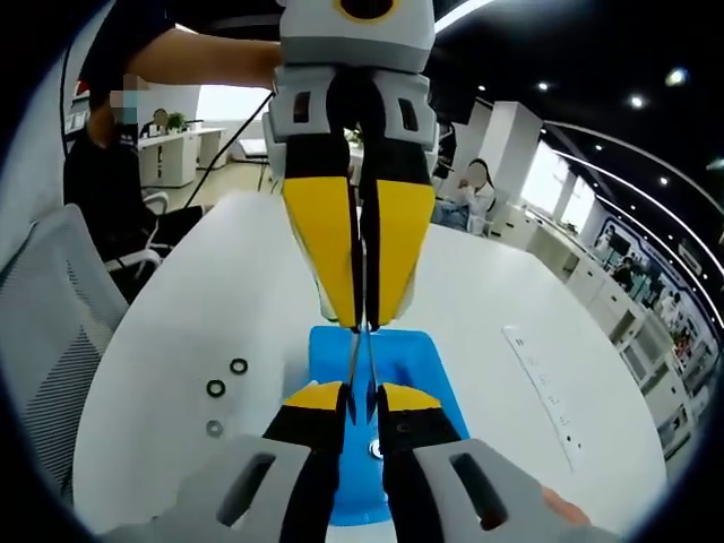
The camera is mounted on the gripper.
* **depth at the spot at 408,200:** 8 centimetres
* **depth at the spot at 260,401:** 18 centimetres
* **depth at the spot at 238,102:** 295 centimetres
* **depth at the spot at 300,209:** 7 centimetres
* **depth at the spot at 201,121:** 281 centimetres
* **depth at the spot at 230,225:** 41 centimetres
